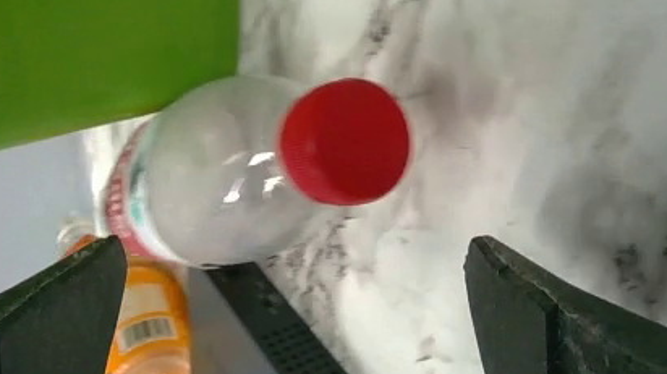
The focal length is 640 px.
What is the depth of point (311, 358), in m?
0.261
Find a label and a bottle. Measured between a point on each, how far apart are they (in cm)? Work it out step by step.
Label: pixel (127, 212), depth ~ 25.2 cm
Bottle: pixel (220, 182), depth ~ 19.8 cm
Offset across the image ~ 4.7 cm
Depth offset = 25.2 - 19.8 = 5.4 cm
Total distance = sqrt(offset across the image**2 + depth offset**2) = sqrt(4.7**2 + 5.4**2) = 7.2 cm
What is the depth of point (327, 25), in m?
0.214
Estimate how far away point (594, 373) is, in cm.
8.1
